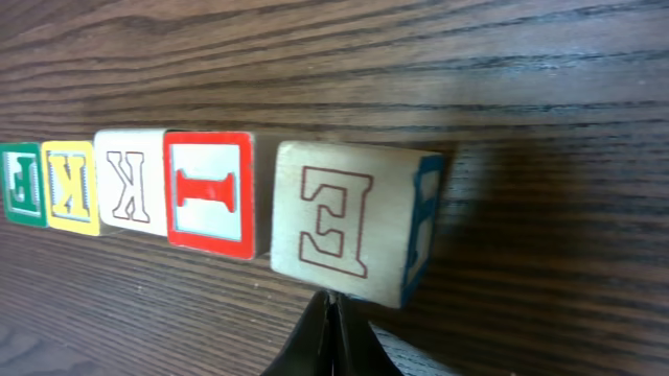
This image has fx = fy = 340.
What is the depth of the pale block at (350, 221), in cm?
6.9
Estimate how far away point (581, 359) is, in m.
0.08
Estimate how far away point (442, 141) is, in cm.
8.7
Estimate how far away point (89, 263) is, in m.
0.16
